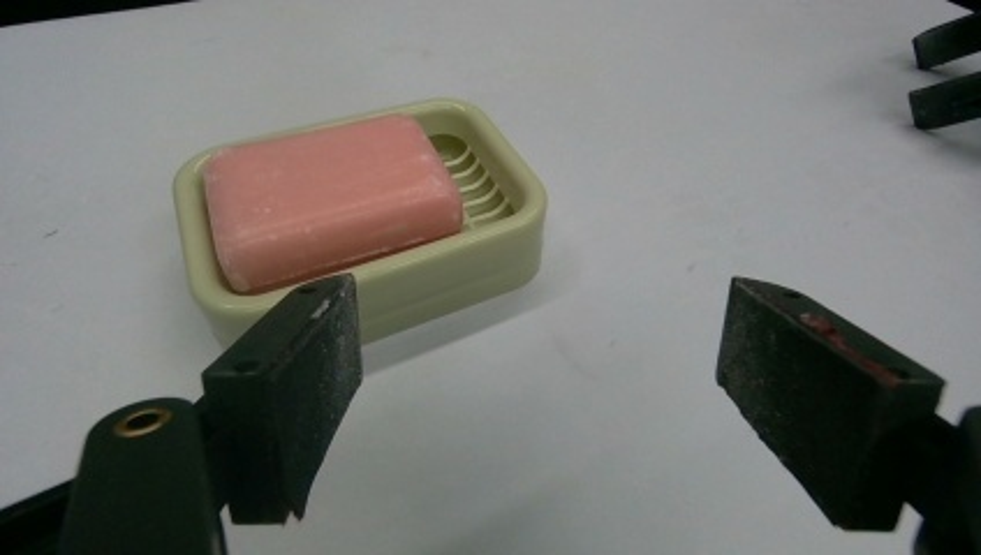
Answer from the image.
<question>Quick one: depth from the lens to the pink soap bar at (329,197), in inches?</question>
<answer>6.2 inches</answer>
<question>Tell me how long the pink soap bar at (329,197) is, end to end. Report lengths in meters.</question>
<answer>0.073 meters</answer>
